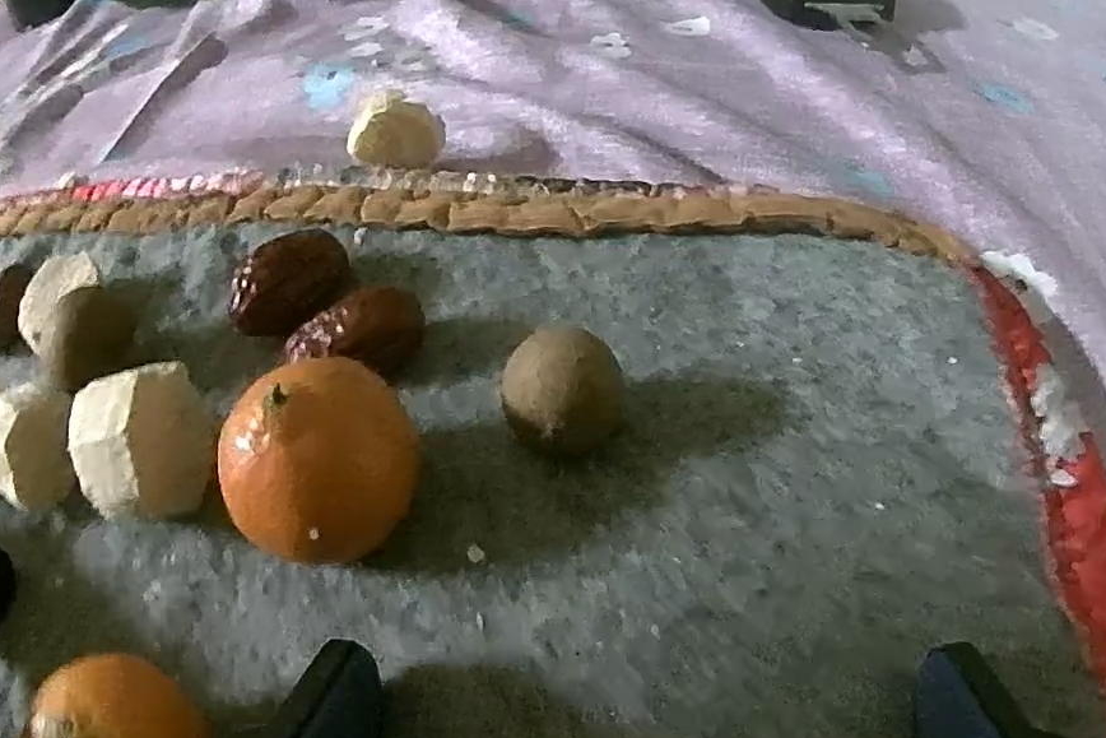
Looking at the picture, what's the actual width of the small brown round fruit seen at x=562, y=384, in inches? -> I'd put it at 0.8 inches.
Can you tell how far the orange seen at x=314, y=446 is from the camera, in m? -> 0.112 meters from the camera.
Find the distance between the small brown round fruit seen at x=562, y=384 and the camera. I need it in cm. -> 13.1 centimeters, roughly.
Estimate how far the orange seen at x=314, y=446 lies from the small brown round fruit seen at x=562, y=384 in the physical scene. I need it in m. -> Looks like 0.042 meters.
